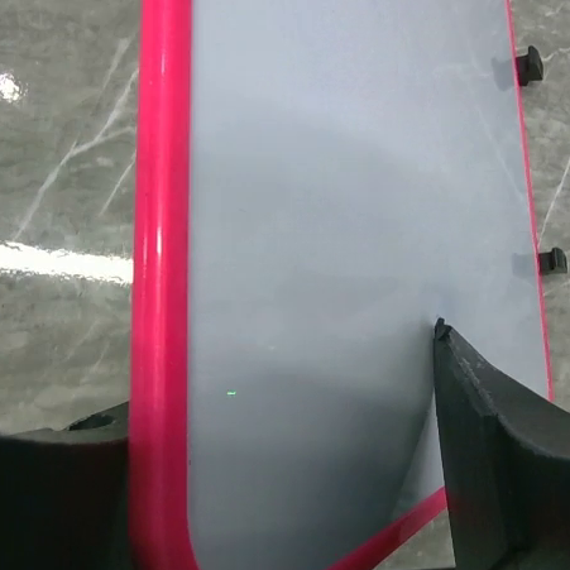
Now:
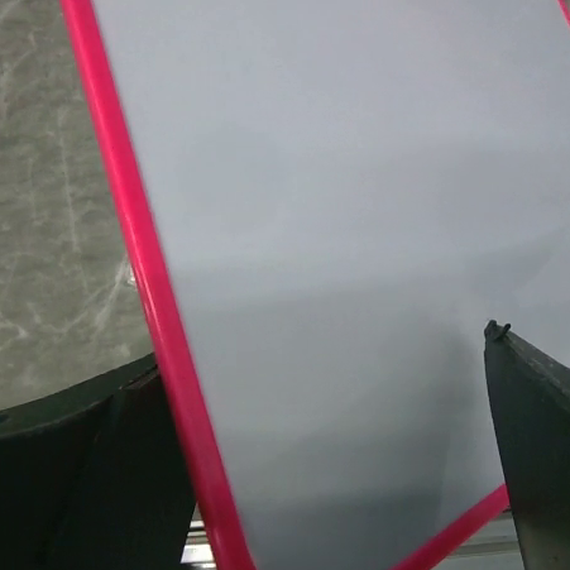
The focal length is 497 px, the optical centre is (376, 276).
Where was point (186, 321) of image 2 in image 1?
moved
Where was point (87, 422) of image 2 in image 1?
on the gripper
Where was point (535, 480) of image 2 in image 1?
on the gripper
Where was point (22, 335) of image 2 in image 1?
out of view
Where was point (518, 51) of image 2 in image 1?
[498, 134]
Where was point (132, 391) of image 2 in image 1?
on the gripper
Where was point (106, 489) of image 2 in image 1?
on the gripper
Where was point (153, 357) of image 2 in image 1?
on the gripper
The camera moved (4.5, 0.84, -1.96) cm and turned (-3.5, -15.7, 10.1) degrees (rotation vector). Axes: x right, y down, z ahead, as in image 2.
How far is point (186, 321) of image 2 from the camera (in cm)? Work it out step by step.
Match in image 1: it moved, so can't triangulate
Depth by eye ≈ 11.7 cm
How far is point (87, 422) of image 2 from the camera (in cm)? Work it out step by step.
Match in image 1: it moves with the camera, so can't triangulate
Depth by eye ≈ 7.9 cm
